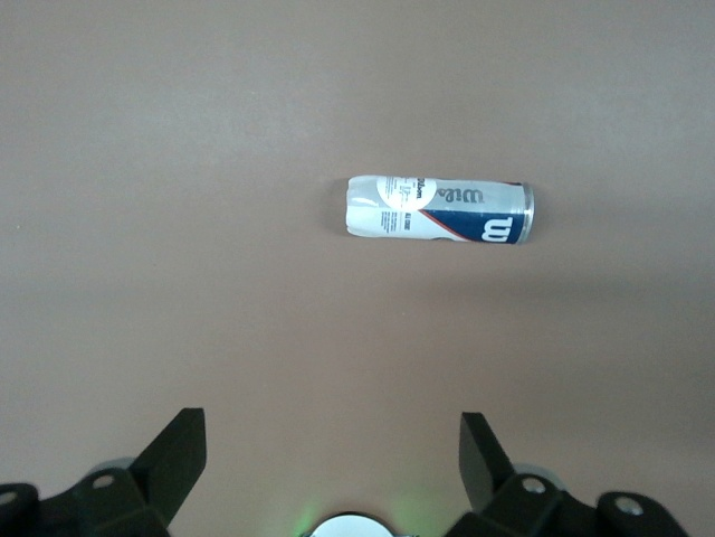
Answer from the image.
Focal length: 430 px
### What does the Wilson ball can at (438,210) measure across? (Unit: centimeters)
7.1 centimeters

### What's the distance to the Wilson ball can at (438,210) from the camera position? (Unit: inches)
19.6 inches

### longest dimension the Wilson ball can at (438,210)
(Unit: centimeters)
21.8 centimeters

